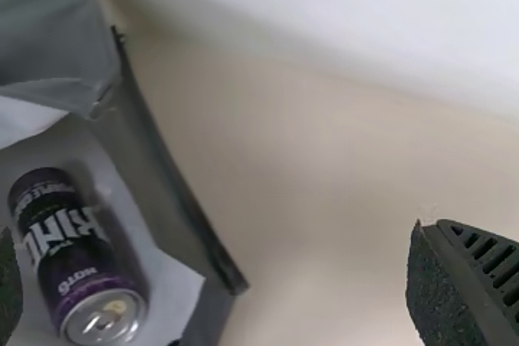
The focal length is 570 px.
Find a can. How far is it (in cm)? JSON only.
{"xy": [95, 303], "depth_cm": 34.6}
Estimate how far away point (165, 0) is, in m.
0.52
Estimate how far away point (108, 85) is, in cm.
23.4
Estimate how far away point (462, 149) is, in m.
0.43
